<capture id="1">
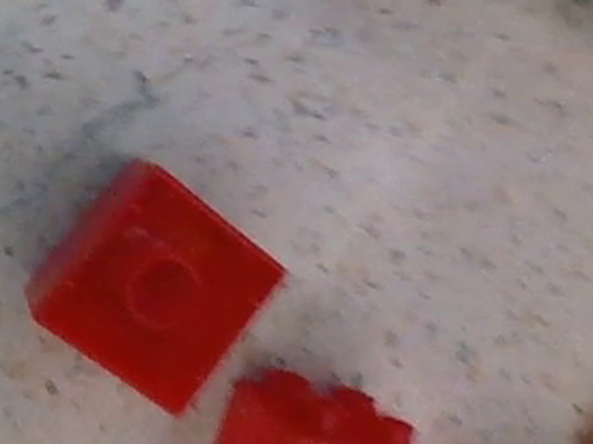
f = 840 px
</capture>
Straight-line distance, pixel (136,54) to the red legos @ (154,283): 4 cm.
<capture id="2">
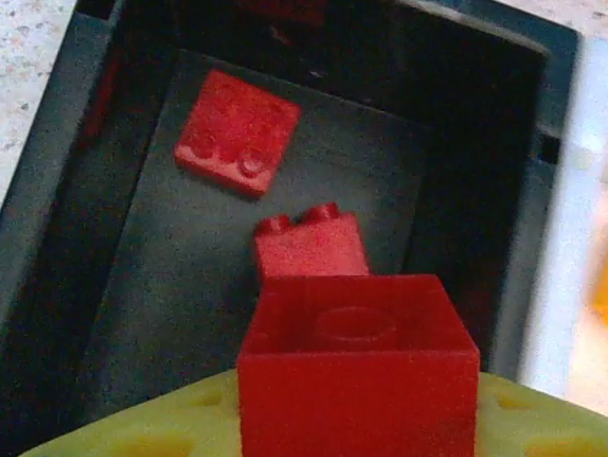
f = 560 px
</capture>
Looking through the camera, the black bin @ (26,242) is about 12 cm away.
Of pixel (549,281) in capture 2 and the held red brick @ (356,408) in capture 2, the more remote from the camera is pixel (549,281) in capture 2.
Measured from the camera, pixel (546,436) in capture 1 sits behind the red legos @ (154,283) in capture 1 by 7 cm.
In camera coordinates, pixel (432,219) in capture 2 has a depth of 19 cm.
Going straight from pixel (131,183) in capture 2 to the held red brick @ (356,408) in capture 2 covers 14 cm.
